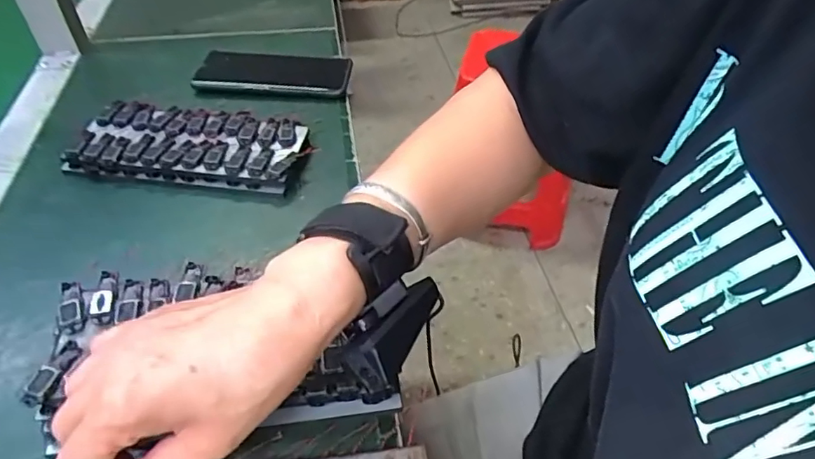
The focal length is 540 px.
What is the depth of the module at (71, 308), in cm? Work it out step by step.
Edge pixels: (71, 282), (71, 334)
Actual size ≈ 3.2 cm
Size in the image = 334 − 282 = 52 px
Depth = focal length × actual size ÷ size in the image = 540 × 3.2 ÷ 52 = 33.2 cm
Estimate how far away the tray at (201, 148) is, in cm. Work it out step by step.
Edge pixels: (83, 130), (308, 153)
Actual size ≈ 20.6 cm
Size in the image = √((308 − 83)² + (153 − 130)²) = 226 px
Depth = focal length × actual size ÷ size in the image = 540 × 20.6 ÷ 226 = 49.2 cm
